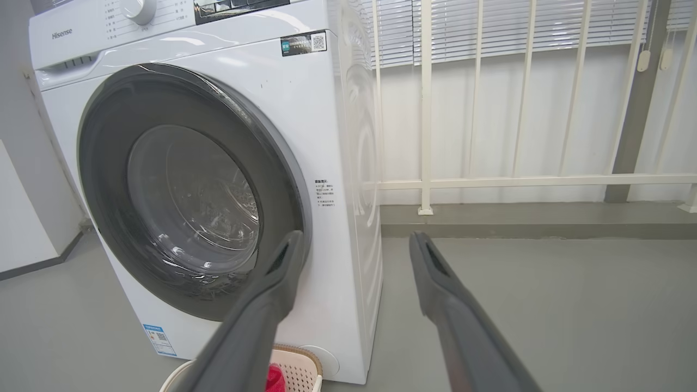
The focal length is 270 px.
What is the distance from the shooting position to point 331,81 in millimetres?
380

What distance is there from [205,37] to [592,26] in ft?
4.329

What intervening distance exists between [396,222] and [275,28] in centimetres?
96.5

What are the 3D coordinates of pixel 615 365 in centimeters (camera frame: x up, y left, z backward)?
(-38.5, -61.1, -55.5)

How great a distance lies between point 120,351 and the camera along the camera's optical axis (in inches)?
29.82

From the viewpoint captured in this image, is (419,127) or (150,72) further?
(419,127)

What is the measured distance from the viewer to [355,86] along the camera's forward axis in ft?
1.648

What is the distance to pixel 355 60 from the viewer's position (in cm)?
51.9

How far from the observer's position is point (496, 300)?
80.7 centimetres

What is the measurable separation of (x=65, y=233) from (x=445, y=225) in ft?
6.396

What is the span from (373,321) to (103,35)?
2.698ft

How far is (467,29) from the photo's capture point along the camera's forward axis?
3.481 ft

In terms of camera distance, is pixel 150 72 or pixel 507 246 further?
pixel 507 246

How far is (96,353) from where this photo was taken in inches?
29.75

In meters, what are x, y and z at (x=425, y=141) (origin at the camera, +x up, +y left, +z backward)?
(0.228, -0.348, -1.146)

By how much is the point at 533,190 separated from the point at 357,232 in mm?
1173

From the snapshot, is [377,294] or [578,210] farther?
[578,210]

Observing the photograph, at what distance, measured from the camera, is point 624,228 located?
1042 millimetres

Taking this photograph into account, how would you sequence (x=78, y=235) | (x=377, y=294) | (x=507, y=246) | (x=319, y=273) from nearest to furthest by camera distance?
(x=319, y=273) < (x=377, y=294) < (x=507, y=246) < (x=78, y=235)

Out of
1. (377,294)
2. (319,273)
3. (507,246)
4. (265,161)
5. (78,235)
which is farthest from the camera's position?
(78,235)

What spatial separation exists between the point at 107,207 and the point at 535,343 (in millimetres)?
1021

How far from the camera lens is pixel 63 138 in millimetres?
516

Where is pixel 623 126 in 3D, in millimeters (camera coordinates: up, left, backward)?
(282, -1157, -1043)
